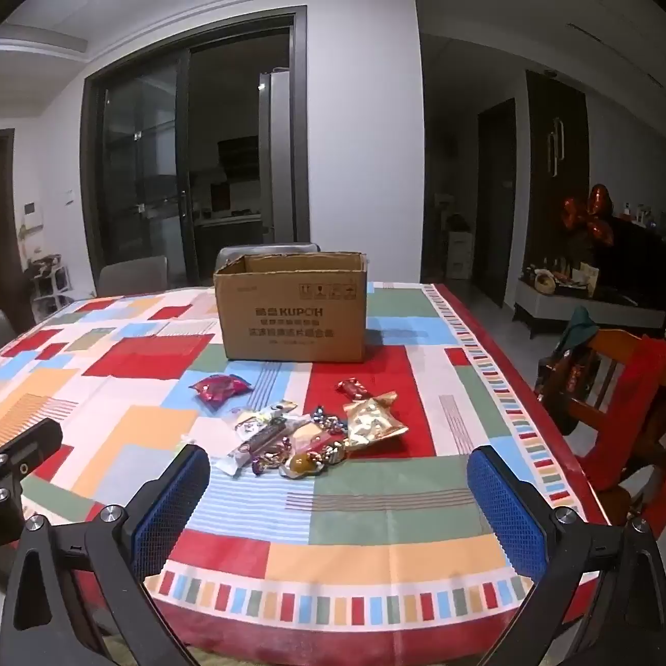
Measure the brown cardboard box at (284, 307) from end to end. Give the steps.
True span: about 22.9 cm
Edges: (217, 307), (366, 307)
Span in pixels = 366 - 217 = 149 px
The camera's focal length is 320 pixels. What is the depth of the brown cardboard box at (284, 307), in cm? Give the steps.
Depth = focal length * true span / span in pixels = 320 * 22.9 / 149 = 49.2 cm
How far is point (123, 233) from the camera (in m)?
1.664
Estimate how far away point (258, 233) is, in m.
3.413
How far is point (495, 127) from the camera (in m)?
2.351
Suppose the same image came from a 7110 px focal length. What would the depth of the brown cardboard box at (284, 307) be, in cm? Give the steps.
Depth = focal length * true span / span in pixels = 7110 * 22.9 / 149 = 1092.7 cm
